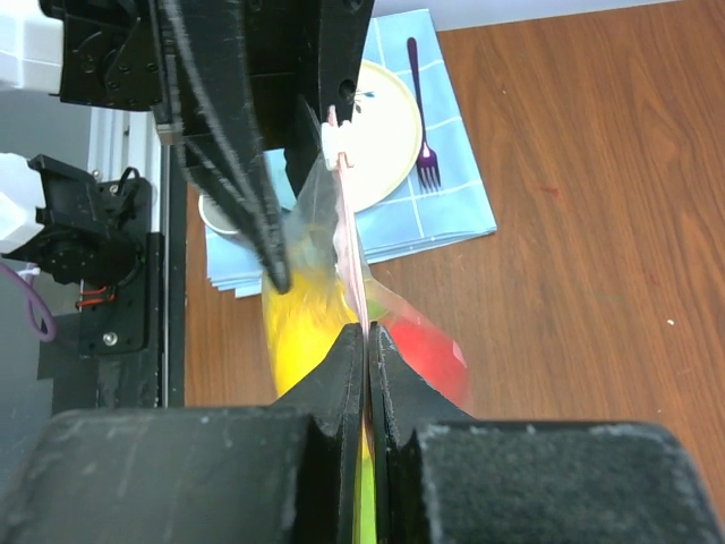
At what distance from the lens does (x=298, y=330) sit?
190 millimetres

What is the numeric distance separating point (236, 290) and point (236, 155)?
1.088 feet

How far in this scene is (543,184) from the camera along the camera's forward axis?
19.21 inches

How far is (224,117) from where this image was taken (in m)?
0.154

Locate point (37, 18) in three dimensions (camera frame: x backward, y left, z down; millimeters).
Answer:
(-205, 155, -121)

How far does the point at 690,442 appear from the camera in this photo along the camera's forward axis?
40.8 centimetres

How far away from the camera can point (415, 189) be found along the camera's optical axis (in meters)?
0.491

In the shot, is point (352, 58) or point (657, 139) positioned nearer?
point (352, 58)

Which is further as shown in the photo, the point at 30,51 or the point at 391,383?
the point at 30,51

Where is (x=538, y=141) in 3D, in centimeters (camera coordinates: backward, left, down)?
(-50.3, -18.9, -15.6)

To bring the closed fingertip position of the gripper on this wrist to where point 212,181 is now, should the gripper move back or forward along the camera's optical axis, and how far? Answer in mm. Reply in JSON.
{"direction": "forward", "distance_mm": 52}

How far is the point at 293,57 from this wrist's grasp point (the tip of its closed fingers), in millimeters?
115

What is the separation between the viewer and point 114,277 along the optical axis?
452mm

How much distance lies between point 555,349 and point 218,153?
37.0cm

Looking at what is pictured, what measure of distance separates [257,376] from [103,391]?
161 mm

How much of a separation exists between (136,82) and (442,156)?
0.331 meters

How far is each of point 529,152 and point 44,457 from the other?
0.532 metres

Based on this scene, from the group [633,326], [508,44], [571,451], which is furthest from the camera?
[508,44]

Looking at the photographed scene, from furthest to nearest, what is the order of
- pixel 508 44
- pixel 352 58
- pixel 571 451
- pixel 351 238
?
pixel 508 44, pixel 352 58, pixel 351 238, pixel 571 451

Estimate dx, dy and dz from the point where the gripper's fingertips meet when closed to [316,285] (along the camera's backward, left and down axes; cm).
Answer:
(-3.2, 2.1, -1.5)

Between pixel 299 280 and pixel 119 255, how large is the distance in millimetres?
336

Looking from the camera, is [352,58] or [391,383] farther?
[352,58]

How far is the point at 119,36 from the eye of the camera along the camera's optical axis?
22.1 cm

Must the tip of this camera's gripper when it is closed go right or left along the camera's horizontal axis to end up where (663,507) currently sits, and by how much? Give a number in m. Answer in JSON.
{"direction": "right", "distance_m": 0.021}

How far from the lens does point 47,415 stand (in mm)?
450

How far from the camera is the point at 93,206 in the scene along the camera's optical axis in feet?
1.224

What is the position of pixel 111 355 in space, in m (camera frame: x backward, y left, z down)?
(-0.463, 0.273, 0.080)
